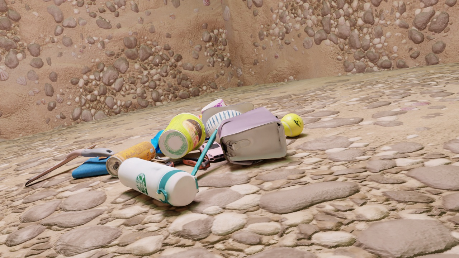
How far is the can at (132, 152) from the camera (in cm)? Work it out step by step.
Endpoints: (106, 170), (153, 146)
Actual size: about 14.1 cm
Apparent size = sqrt((153 - 106)^2 + (170 - 146)^2) = 53 px
Focal length: about 330 px
Depth = focal length * actual size / apparent size = 330 * 14.1 / 53 = 87.8 cm
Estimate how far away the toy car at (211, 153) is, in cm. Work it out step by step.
Endpoints: (199, 149), (222, 149)
Actual size: about 6.1 cm
Apparent size = 222 - 199 = 23 px
Depth = focal length * actual size / apparent size = 330 * 6.1 / 23 = 87.5 cm
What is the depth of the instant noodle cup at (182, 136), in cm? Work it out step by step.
Endpoints: (159, 137), (205, 136)
Actual size: about 12.3 cm
Apparent size = sqrt((205 - 159)^2 + (137 - 136)^2) = 46 px
Depth = focal length * actual size / apparent size = 330 * 12.3 / 46 = 88.2 cm
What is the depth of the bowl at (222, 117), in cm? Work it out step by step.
Endpoints: (239, 111), (215, 140)
Actual size: about 10.9 cm
Apparent size = sqrt((239 - 215)^2 + (140 - 111)^2) = 38 px
Depth = focal length * actual size / apparent size = 330 * 10.9 / 38 = 94.7 cm
